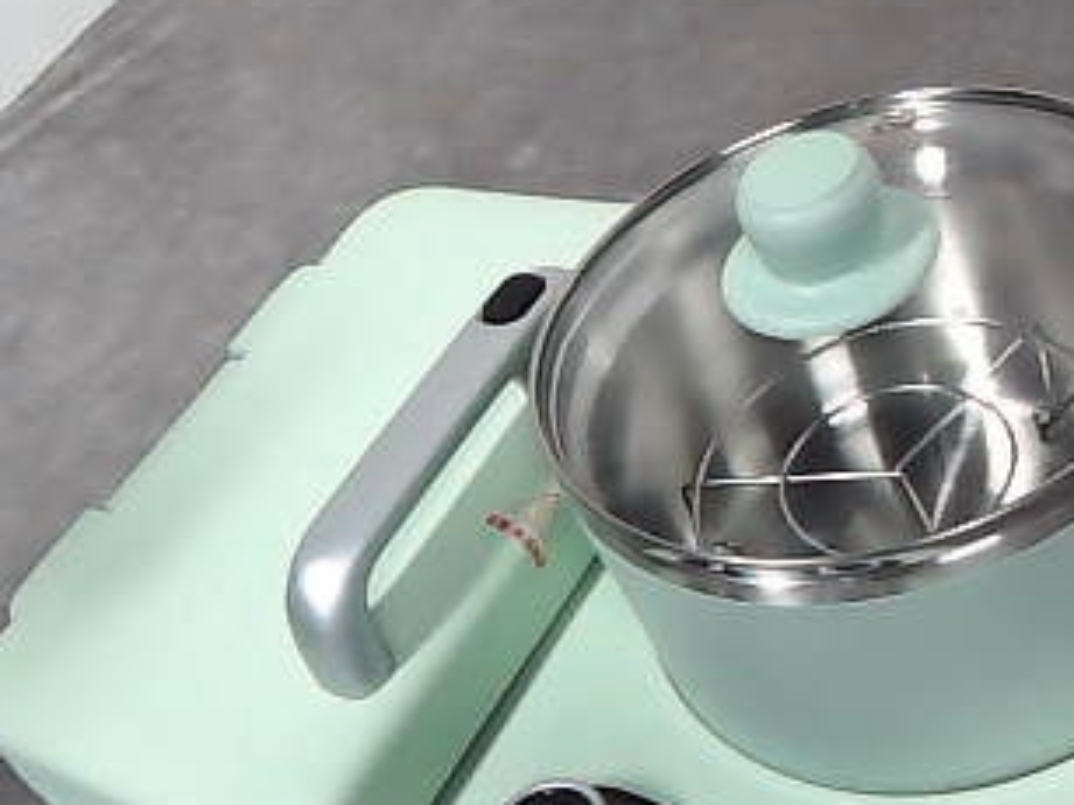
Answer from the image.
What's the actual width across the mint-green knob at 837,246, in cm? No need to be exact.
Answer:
Close to 4 cm.
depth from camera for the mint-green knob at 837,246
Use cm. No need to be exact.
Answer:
Somewhere near 34 cm.
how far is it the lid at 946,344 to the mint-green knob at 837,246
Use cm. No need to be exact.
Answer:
Roughly 9 cm in a straight line.
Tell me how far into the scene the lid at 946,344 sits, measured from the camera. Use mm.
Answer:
Somewhere near 412 mm.
